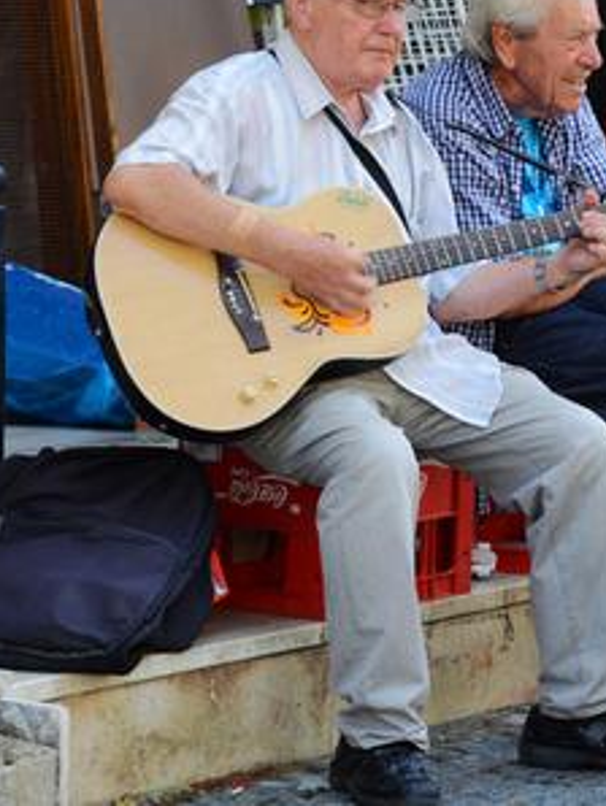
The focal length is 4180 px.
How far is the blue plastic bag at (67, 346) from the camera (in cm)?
826.1
